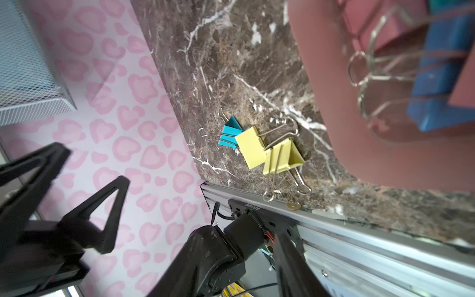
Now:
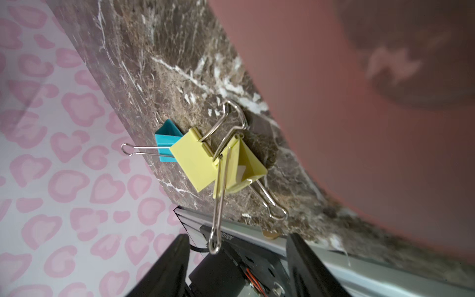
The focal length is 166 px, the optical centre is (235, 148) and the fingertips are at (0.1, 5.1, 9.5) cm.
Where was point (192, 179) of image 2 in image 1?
[247, 160]
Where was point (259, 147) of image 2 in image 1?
[302, 147]
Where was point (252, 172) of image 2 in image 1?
[293, 161]
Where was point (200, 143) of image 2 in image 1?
[257, 137]
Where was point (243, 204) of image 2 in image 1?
[277, 183]
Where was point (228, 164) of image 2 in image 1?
[280, 154]
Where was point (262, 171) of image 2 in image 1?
[302, 162]
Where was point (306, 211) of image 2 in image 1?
[324, 190]
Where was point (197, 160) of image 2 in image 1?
[253, 148]
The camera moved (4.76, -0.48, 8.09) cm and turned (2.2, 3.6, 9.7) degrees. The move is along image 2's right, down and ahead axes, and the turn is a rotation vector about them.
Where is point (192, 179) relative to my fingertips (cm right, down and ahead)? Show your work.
Match in image 1: (247, 160)
Lens distortion: small
Corrected for the turn = (247, 160) rotated by (-2.2, -3.6, -9.7) degrees = (239, 165)
Disparity in x = 239 - 192 = 47 px
Pixels from centre = 239 - 235 = 4 px
Depth = (focal length · move right - pixels from centre · move ahead) / disparity = (166 · 4.76 - 4 · 8.09) / 47 = (790.16 - 32.36) / 47 = 757.8 / 47 = 16.1 cm
Right of the camera ≈ -4.2 cm
Down from the camera ≈ 2.8 cm
From the fingertips = (right, down, depth) - fingertips = (-4.2, 2.8, 16.1) - (0.1, 5.1, 9.5) = (-4.3, -2.3, 6.6) cm
If I closed now, would that point be between the fingertips? no
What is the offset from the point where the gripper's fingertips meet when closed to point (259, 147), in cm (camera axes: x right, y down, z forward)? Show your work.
Match in image 1: (302, 147)
Lens distortion: small
Corrected for the turn = (302, 147) rotated by (-2.2, -3.6, -9.7) degrees = (290, 143)
Disparity in x = 290 - 259 = 31 px
Pixels from centre = 290 - 235 = 55 px
Depth = (focal length · move right - pixels from centre · move ahead) / disparity = (166 · 4.76 - 55 · 8.09) / 31 = (790.16 - 444.95) / 31 = 345.21 / 31 = 11.1 cm
Right of the camera = (x - centre x) · depth / focal length = (259 - 235) · 11.1 / 166 = 1.6 cm
Down from the camera = (y - centre y) · depth / focal length = (147 - 148) · 11.1 / 166 = -0.1 cm
From the fingertips = (right, down, depth) - fingertips = (1.6, -0.1, 11.1) - (0.1, 5.1, 9.5) = (1.5, -5.2, 1.6) cm
If I closed now, would that point be between the fingertips? no
